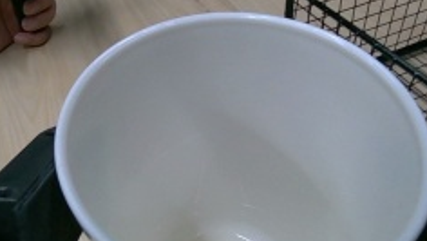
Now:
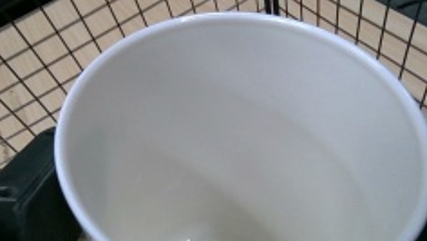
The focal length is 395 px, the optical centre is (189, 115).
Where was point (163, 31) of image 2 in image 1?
moved
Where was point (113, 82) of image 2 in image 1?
moved
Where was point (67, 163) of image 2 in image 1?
on the gripper
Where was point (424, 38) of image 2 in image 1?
out of view
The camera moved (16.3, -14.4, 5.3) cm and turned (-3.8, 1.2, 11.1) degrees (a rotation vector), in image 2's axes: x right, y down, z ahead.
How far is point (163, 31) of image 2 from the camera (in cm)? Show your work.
In image 1: it moved, so can't triangulate
Estimated depth ≈ 9.0 cm
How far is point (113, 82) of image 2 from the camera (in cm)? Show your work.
In image 1: it moved, so can't triangulate
Estimated depth ≈ 8.6 cm
